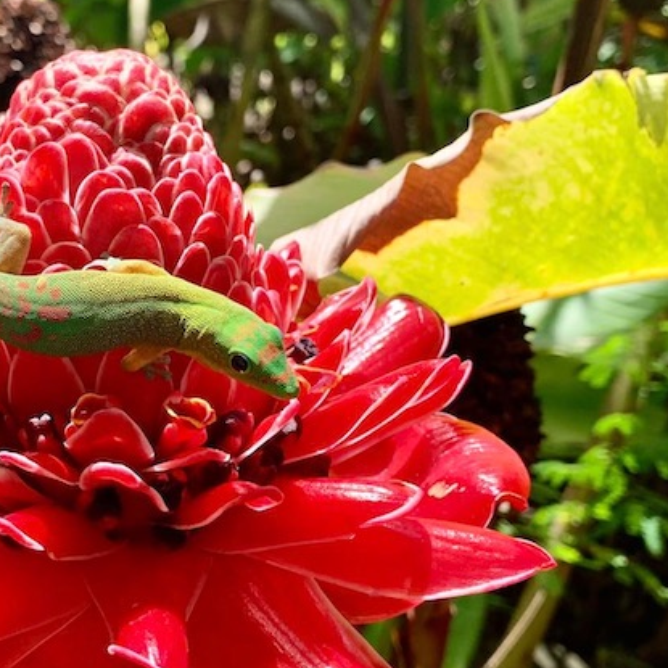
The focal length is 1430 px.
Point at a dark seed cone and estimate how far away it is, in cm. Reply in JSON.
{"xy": [499, 380], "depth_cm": 33.1}
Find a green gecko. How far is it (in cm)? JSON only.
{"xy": [102, 311], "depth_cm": 26.8}
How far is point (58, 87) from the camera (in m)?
0.30
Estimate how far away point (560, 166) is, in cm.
28.6
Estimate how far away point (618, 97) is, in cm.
27.9
